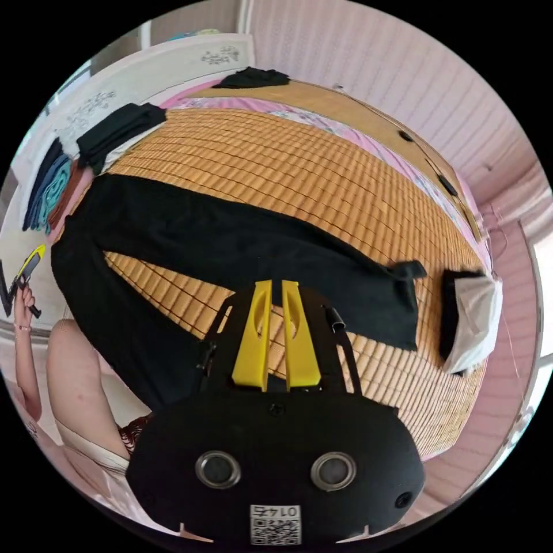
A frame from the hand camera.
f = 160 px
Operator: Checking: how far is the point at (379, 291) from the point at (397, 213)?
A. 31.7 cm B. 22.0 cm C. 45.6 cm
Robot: B
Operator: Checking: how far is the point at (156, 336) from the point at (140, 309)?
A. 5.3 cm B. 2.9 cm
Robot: A
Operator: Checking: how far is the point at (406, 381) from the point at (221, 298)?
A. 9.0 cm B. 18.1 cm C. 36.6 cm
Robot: C
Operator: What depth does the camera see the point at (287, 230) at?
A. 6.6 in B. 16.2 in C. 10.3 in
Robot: C
